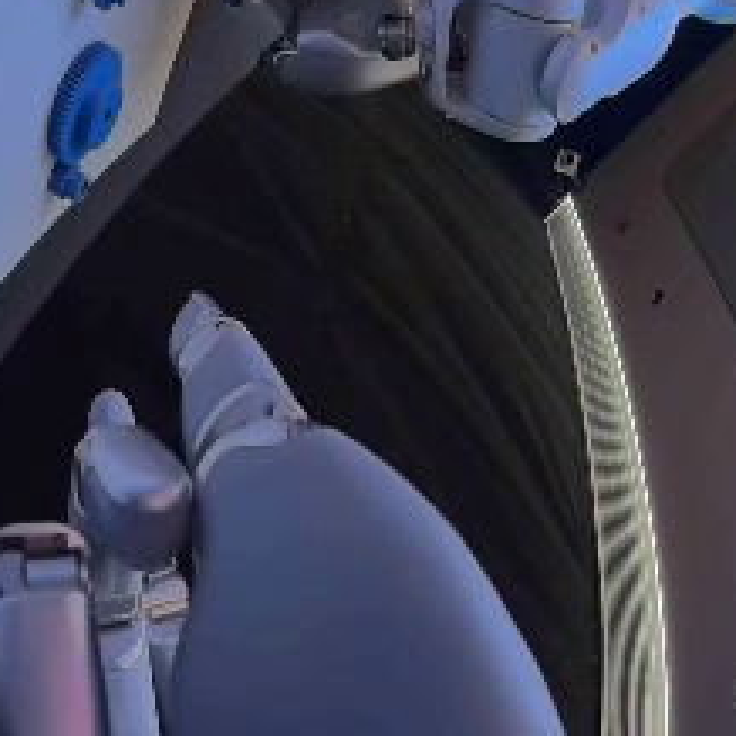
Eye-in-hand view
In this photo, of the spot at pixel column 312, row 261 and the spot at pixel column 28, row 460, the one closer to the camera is the spot at pixel column 28, row 460.
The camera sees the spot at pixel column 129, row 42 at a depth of 9.6 inches.
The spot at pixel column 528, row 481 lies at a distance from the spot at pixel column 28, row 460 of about 53.9 inches.
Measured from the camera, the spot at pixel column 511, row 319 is 71.4 inches away.
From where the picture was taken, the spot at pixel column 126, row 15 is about 8.7 inches away.
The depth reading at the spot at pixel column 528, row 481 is 55.0 inches.
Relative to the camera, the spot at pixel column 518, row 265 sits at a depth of 87.2 inches.
